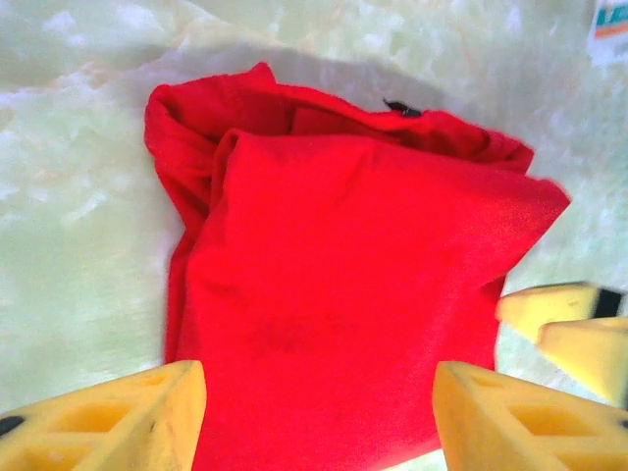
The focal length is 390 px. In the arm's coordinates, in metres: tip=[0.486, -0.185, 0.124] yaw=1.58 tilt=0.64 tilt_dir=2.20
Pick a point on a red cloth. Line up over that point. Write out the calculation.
Red cloth: pixel (354, 237)
Where the gripper would land: (221, 279)
Error right in the picture ≈ 0.064 m
Error up in the picture ≈ 0.014 m
Picture right, in the arm's axes = (cos(yaw), sin(yaw)) = (cos(1.58), sin(1.58)) = (-0.009, 1.000)
Picture up, in the arm's axes = (-sin(yaw), cos(yaw)) = (-1.000, -0.009)
Move = error right · picture right + error up · picture up = 0.064 · (-0.009, 1.000) + 0.014 · (-1.000, -0.009) = (-0.015, 0.064) m
Target = tip + move = (0.486, -0.185) + (-0.015, 0.064) = (0.471, -0.121) m
Length of the move = √((-0.015)² + 0.064²) = 0.066 m
Lined up to begin with (within 0.02 m)? 0.066 ≥ 0.02, so no
